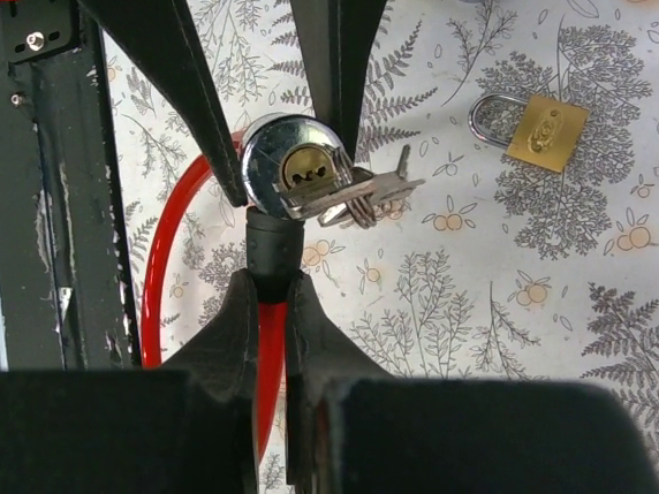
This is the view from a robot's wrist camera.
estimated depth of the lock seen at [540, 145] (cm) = 27
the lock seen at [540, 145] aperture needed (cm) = 4
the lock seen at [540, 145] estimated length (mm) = 58
